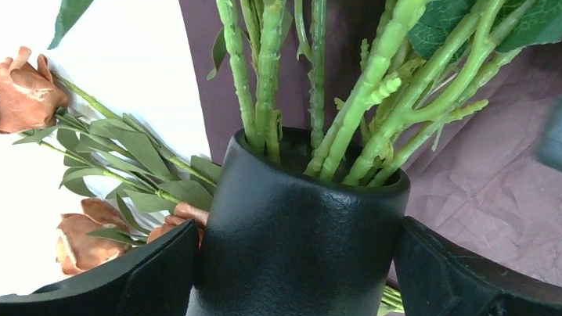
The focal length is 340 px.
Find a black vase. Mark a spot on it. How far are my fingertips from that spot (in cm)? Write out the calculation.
Where the fingertips would meet: pixel (300, 225), depth: about 14.9 cm
Black vase: pixel (303, 232), depth: about 10.5 cm
Forward = object depth - fingertip depth = 10.5 - 14.9 = -4.4 cm
Right of the fingertips: about 0.1 cm
Down from the fingertips: about -0.3 cm
Distance = sqrt(forward^2 + right^2 + down^2) = sqrt((-4.4)^2 + 0.1^2 + (-0.3)^2) = 4.4 cm
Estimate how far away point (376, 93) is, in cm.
9.3
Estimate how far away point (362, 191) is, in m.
0.11
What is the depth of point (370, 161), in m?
0.12
